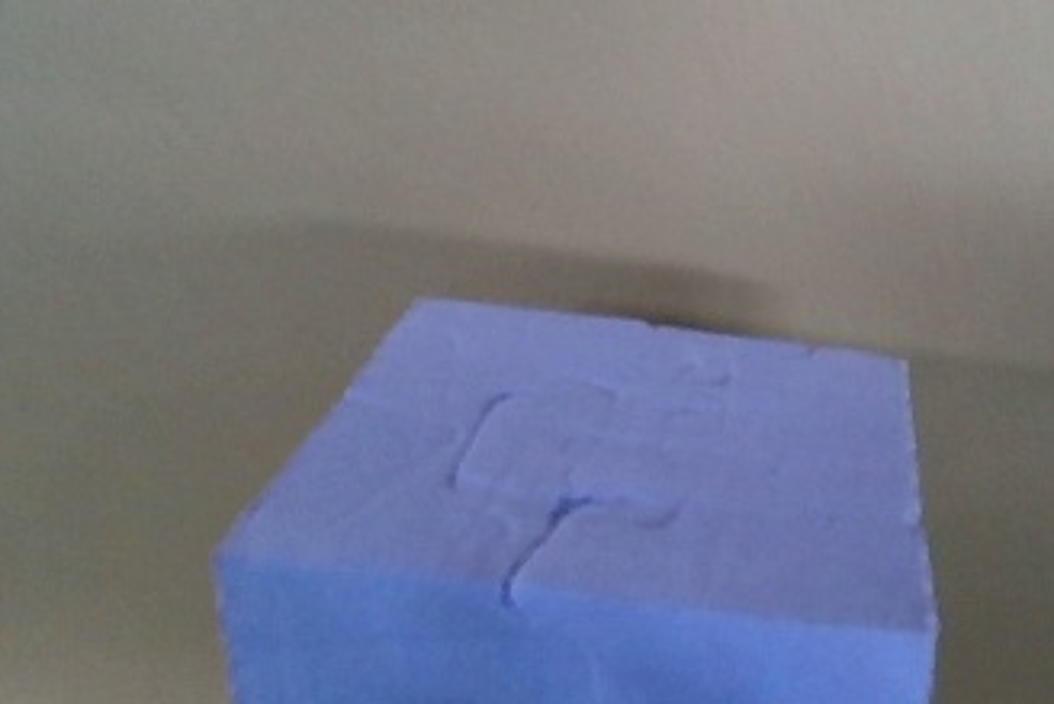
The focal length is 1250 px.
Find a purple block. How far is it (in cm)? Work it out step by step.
Position in the image: (583, 602)
Edges: (232, 665), (930, 665)
Size in pixels = 930 − 232 = 698 px
Real size ≈ 6.1 cm
Depth = focal length × real size ÷ size in pixels = 1250 × 6.1 ÷ 698 = 10.9 cm
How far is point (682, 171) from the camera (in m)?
0.191
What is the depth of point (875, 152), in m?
0.188
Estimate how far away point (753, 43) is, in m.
0.184
